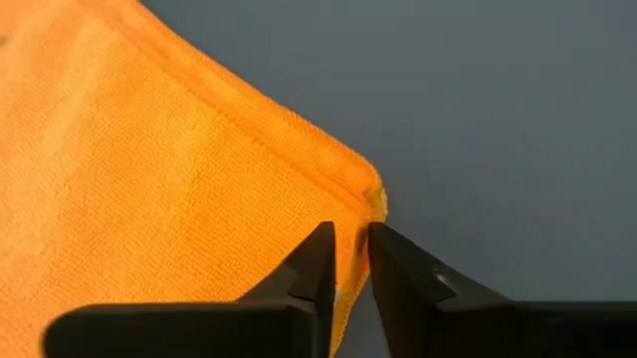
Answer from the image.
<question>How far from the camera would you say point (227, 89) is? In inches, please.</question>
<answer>5.6 in, roughly.</answer>
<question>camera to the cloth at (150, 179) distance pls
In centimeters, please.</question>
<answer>13.7 cm or so.</answer>
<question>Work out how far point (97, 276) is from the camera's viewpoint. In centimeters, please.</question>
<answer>13.0 cm or so.</answer>
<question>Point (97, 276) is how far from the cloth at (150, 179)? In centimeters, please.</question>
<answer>Roughly 4.4 cm.</answer>
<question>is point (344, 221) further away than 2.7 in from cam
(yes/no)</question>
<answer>yes</answer>
